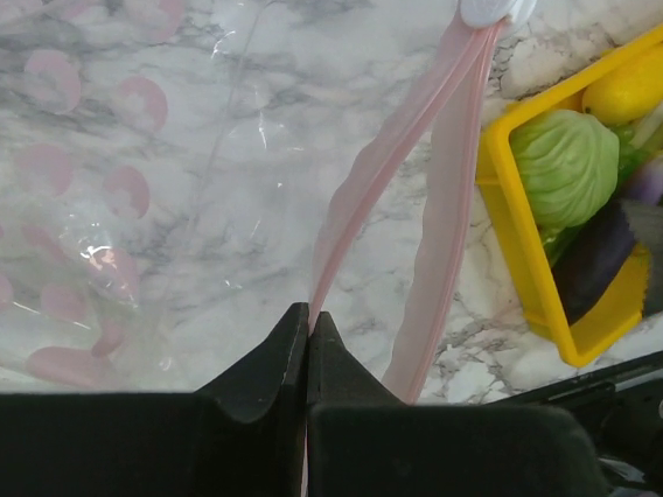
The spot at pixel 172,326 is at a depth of 34.4 cm.
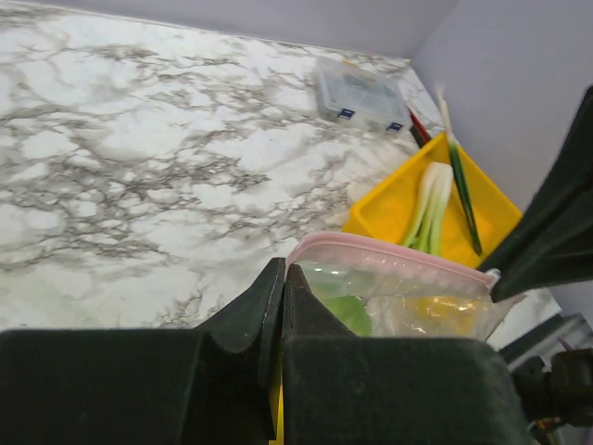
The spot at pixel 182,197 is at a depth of 48.6 cm.
